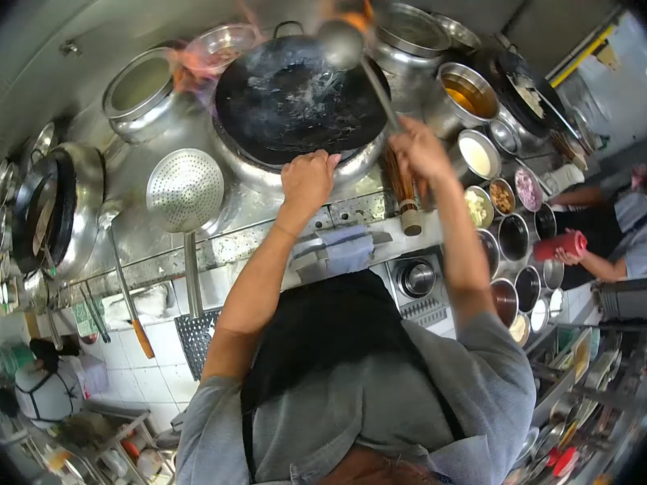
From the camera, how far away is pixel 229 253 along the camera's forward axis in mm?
638

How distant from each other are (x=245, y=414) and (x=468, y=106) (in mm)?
888

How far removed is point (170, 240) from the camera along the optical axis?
62.1cm

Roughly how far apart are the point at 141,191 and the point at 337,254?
644 millimetres

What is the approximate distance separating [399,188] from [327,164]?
27.2 centimetres

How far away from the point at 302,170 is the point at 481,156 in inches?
24.11

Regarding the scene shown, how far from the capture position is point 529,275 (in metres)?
0.601

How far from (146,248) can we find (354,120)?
0.694m

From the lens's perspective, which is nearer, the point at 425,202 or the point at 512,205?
the point at 425,202

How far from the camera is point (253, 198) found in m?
0.656

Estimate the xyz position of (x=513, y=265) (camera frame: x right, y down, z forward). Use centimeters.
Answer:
(62.2, 8.1, 64.0)

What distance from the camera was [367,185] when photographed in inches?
27.59

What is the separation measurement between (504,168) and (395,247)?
0.632m

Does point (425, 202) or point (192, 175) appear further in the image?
point (192, 175)

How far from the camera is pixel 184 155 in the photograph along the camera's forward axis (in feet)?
1.872

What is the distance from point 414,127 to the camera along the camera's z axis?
0.379 metres

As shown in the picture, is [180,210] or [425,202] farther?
[180,210]

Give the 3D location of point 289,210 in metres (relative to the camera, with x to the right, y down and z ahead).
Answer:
(-0.055, -0.053, 0.406)

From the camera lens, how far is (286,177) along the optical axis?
0.419 meters

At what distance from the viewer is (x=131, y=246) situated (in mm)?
603

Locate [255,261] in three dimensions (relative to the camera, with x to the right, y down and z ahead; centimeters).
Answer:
(-10.9, 3.1, 39.1)
